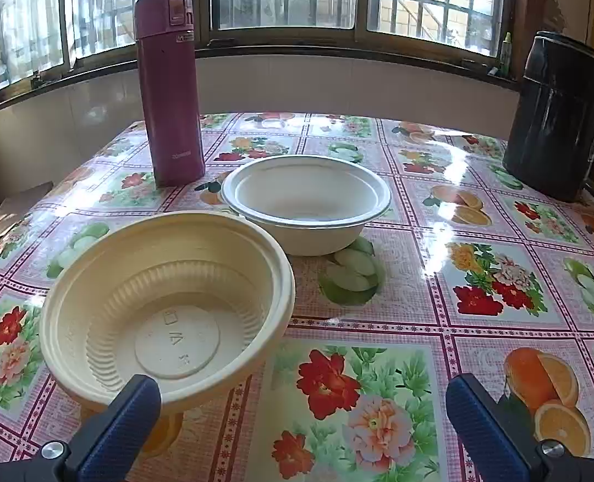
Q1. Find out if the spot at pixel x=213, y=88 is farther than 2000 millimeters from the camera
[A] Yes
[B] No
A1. B

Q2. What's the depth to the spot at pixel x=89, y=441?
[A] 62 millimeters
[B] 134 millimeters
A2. A

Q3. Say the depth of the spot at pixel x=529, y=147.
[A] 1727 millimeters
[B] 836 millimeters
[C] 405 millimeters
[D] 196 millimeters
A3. C

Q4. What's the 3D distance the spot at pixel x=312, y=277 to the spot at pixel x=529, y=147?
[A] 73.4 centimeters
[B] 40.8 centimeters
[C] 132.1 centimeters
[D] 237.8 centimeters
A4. B

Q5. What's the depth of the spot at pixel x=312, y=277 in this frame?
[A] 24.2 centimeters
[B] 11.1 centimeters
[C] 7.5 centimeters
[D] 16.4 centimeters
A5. A

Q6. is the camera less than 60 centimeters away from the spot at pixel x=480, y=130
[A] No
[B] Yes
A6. A

